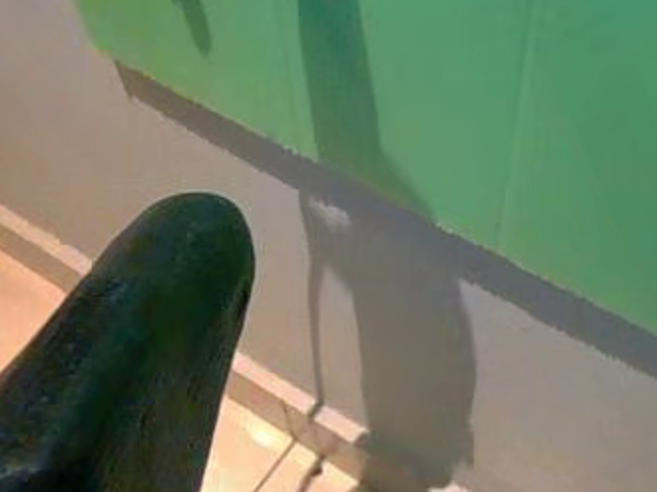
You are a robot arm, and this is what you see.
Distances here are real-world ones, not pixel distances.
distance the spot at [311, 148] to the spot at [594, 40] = 19 centimetres
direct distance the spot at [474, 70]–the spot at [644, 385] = 19 centimetres
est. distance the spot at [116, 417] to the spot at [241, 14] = 33 centimetres
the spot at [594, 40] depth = 26 centimetres
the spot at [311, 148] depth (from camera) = 42 centimetres
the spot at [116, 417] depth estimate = 7 centimetres
